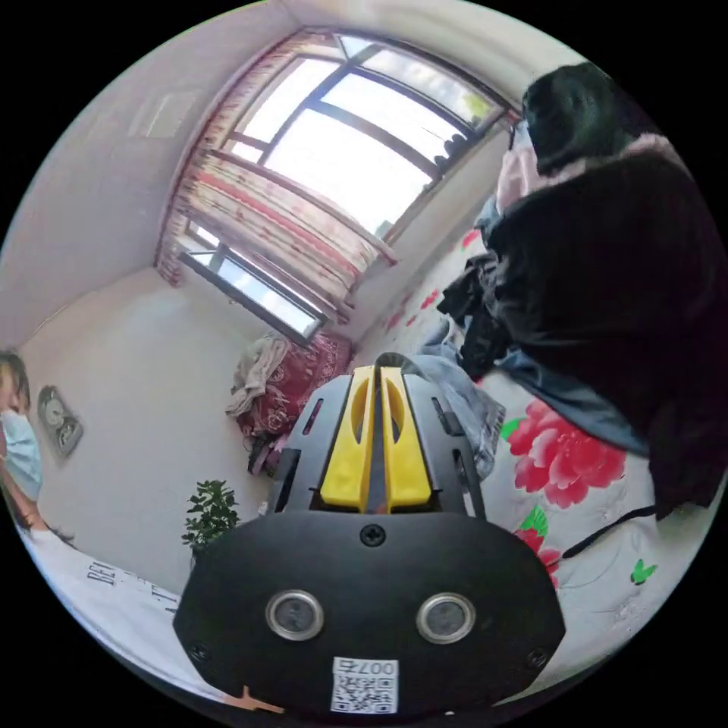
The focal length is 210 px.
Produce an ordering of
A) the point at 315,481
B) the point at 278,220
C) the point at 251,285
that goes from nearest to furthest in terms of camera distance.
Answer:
the point at 315,481, the point at 278,220, the point at 251,285

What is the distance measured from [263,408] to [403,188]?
77.27 inches

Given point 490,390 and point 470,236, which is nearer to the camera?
point 490,390

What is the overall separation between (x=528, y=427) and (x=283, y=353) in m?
1.520

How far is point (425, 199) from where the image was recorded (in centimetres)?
118.5

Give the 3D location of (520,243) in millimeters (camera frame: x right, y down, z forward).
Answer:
(232, -191, 230)

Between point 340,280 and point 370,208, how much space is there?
0.671 meters

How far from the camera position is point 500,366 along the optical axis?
36.8 centimetres

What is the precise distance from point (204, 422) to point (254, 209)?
173.5 cm

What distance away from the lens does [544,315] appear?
242 millimetres

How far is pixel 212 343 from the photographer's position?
1666mm

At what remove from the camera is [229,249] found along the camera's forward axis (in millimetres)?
1693

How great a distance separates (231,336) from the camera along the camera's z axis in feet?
5.973

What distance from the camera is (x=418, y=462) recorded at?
6.8 cm

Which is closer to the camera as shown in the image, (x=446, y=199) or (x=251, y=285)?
(x=446, y=199)

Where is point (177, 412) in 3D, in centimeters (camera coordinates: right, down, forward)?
(-137.8, 29.9, 119.2)

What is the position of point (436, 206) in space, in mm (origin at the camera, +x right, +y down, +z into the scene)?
(516, -1183, 1199)

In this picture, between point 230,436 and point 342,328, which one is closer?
point 230,436

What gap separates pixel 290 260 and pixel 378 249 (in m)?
0.717

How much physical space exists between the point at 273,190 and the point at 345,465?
6.540 ft

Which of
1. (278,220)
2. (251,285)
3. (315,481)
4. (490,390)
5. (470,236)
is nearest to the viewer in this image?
(315,481)

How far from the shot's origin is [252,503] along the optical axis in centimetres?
113.0

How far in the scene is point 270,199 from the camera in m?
1.268
